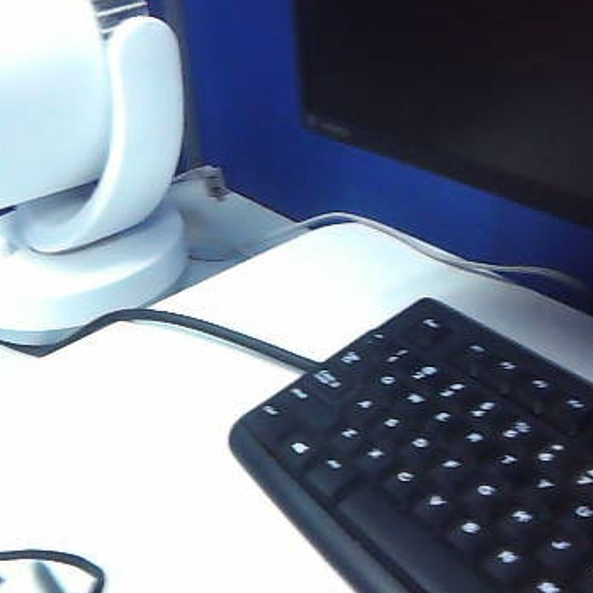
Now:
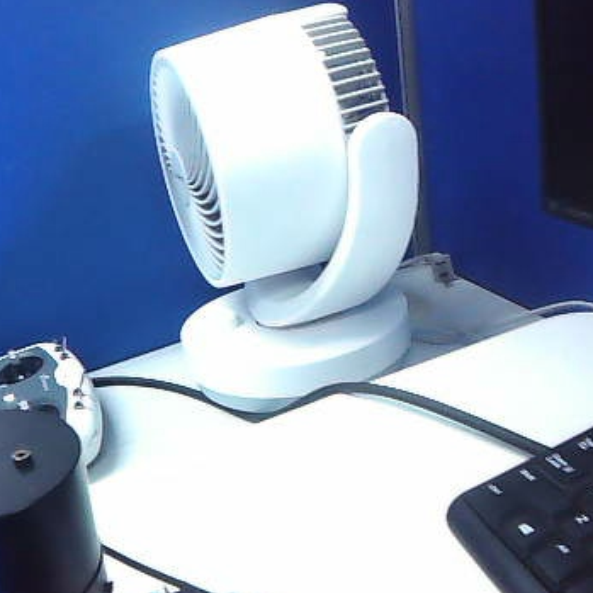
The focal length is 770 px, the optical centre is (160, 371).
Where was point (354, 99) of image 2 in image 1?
[110, 0]
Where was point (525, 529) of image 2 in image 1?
[299, 448]
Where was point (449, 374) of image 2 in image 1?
[224, 295]
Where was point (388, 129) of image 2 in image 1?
[148, 36]
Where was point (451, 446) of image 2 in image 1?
[229, 367]
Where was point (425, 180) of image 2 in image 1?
[193, 91]
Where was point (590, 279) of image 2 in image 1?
[349, 191]
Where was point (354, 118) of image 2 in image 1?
[111, 21]
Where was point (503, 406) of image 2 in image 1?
[276, 323]
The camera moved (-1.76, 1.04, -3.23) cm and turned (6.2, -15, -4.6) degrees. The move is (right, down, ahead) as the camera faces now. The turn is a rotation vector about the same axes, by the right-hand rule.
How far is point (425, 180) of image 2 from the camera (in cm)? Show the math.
In image 1: (193, 91)
Lens distortion: small
With the camera's turn undone = (193, 91) rotated by (-6.2, 15, 4.6) degrees = (417, 183)
Parallax in x = 417 - 425 = -8 px, too small to triangulate
Estimated depth: about 80.9 cm
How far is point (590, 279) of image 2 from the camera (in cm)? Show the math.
In image 1: (349, 191)
Lens distortion: small
With the camera's turn undone = (349, 191) rotated by (-6.2, 15, 4.6) degrees = (589, 288)
Parallax in y = 288 - 279 = 9 px, too small to triangulate
Estimated depth: about 61.8 cm
